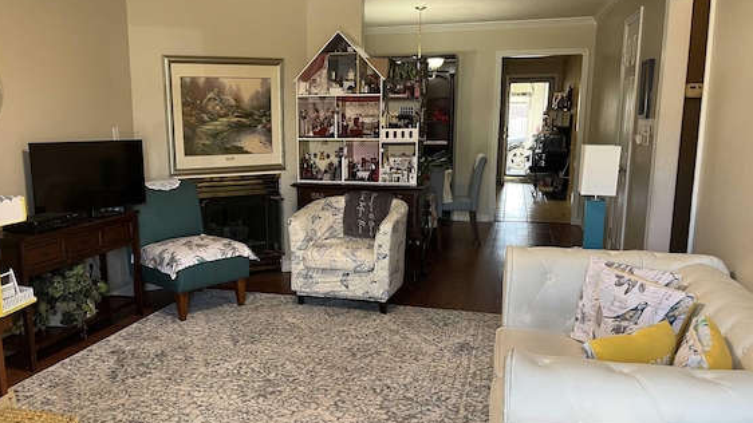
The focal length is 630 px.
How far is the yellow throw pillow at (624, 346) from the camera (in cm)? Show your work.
Edge pixels: (586, 357), (676, 335)
True span ~ 27.8 cm
Span in pixels = sqrt((676 - 586)**2 + (357 - 335)**2) = 93 px
Distance from the camera = focal length * true span / span in pixels = 630 * 27.8 / 93 = 188.3 cm
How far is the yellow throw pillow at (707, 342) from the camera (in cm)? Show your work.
Edge pixels: (672, 361), (733, 361)
True span ~ 17.1 cm
Span in pixels = 733 - 672 = 61 px
Distance from the camera = focal length * true span / span in pixels = 630 * 17.1 / 61 = 176.6 cm
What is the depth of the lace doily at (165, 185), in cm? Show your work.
Edge pixels: (145, 185), (181, 181)
True span ~ 28.2 cm
Span in pixels = sqrt((181 - 145)**2 + (185 - 181)**2) = 36 px
Distance from the camera = focal length * true span / span in pixels = 630 * 28.2 / 36 = 493.5 cm
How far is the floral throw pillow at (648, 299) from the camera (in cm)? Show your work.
Edge pixels: (597, 302), (694, 302)
True span ~ 36.1 cm
Span in pixels = 694 - 597 = 97 px
Distance from the camera = focal length * true span / span in pixels = 630 * 36.1 / 97 = 234.5 cm
